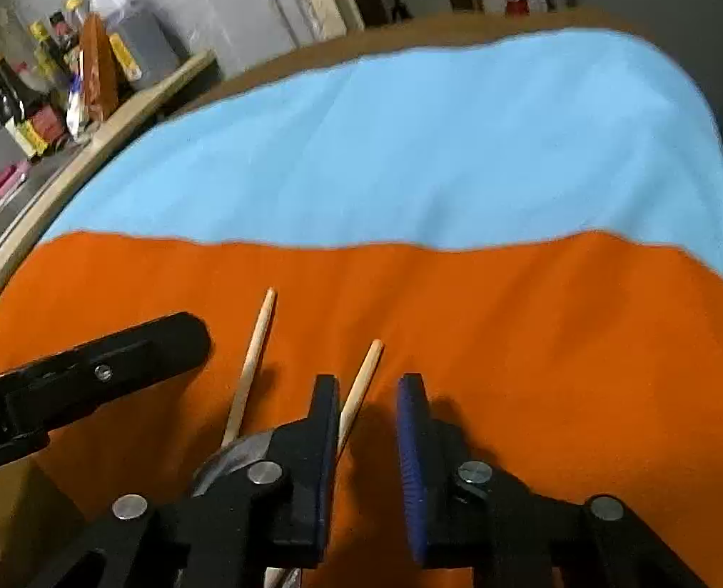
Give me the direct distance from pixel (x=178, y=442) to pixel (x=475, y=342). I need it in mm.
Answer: 118 mm
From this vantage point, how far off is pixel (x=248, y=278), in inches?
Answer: 8 in
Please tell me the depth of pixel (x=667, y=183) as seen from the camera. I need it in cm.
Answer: 14 cm
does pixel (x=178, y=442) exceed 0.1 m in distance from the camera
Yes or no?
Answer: yes
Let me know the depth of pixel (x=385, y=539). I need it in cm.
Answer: 11 cm
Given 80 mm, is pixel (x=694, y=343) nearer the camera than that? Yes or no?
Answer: no
